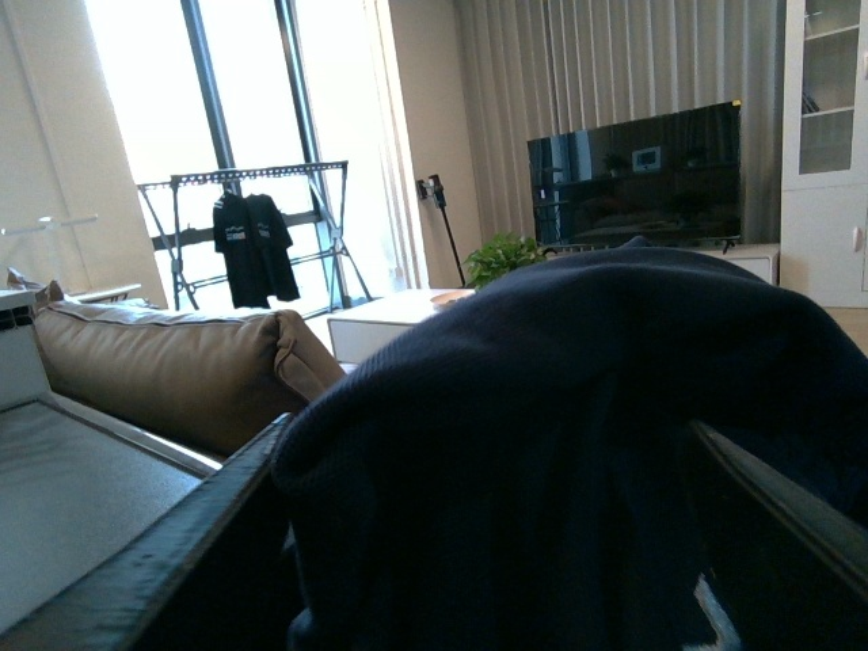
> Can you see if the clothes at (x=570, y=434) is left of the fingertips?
no
